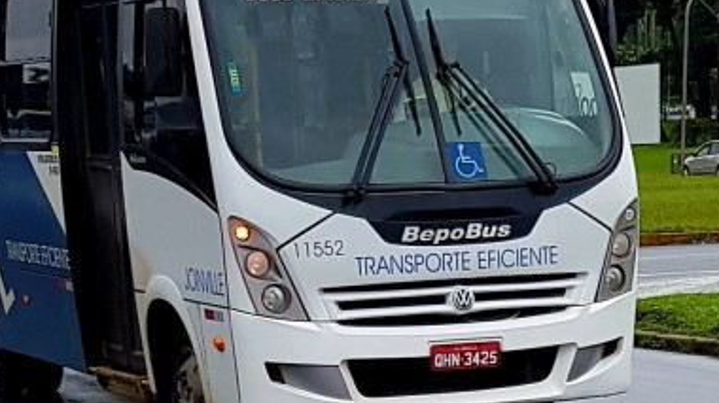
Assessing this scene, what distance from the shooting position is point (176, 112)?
898cm

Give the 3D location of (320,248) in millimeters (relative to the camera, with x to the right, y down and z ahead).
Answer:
(-188, 229, 8252)

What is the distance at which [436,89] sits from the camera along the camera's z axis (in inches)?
346

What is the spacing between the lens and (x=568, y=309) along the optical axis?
28.5 feet

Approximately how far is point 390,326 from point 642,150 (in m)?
72.6

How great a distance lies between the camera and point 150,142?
933 centimetres

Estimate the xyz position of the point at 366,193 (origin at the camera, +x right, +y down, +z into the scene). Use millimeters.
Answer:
(32, -37, 8386)

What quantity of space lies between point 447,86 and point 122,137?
209 cm

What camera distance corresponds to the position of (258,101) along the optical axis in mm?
8688

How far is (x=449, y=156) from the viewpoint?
28.3 feet

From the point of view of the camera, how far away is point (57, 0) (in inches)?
422

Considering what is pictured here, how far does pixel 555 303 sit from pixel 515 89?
1193 millimetres

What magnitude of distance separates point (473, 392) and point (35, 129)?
4.02 meters

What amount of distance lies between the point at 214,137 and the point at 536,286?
1.78 meters

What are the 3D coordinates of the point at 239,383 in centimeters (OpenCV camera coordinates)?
(-59, 89, 837)

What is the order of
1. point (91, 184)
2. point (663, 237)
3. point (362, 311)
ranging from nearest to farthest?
point (362, 311)
point (91, 184)
point (663, 237)

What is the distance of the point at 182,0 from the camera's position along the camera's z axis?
29.5 feet

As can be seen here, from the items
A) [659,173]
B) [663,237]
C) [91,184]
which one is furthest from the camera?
[659,173]

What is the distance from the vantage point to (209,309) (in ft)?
28.5

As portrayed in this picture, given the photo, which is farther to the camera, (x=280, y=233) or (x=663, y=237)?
(x=663, y=237)

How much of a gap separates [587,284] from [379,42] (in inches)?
64.7

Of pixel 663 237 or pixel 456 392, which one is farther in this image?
pixel 663 237
